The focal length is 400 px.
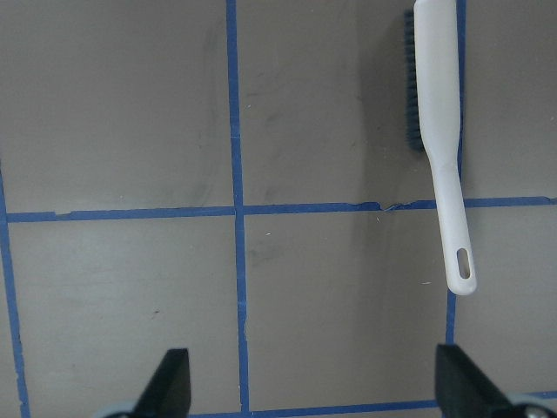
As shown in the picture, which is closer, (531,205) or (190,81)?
(190,81)

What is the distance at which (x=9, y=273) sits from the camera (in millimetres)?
425

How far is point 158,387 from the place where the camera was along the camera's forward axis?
11.6 cm

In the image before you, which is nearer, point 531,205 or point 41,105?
point 41,105

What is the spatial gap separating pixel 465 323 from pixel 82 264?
0.433 meters

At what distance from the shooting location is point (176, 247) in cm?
43.2

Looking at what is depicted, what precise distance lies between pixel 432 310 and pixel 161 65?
39.7cm

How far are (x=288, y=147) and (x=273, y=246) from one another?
108 mm

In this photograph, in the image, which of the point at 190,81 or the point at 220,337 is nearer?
the point at 190,81

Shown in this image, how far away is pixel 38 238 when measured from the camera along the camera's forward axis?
0.422m

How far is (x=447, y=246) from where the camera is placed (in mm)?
369

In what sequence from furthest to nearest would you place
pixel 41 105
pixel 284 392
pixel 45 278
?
pixel 284 392 > pixel 45 278 > pixel 41 105

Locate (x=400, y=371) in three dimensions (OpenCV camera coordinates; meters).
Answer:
(0.137, 0.193, 0.470)

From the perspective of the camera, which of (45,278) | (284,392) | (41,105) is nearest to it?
(41,105)

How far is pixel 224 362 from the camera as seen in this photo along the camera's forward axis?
454mm

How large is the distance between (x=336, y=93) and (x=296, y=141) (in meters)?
0.065

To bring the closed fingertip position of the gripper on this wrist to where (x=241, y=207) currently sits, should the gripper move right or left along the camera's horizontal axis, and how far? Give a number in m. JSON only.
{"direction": "left", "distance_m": 0.056}

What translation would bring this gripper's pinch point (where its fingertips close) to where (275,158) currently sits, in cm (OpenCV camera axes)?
(-1.9, -11.0, 26.6)

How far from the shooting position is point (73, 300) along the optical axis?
0.434 m

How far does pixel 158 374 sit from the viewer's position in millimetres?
124

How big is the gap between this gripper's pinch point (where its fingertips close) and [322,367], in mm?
329

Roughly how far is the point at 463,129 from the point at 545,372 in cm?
31.2

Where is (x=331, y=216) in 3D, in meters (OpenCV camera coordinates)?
(0.052, 0.011, 0.438)

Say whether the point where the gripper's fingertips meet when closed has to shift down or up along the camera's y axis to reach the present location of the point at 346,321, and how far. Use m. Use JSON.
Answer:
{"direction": "down", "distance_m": 0.071}

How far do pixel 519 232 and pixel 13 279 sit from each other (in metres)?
0.557

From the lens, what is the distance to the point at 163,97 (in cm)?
40.9

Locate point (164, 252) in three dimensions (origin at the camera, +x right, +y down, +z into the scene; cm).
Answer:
(-12.8, 5.0, 43.2)
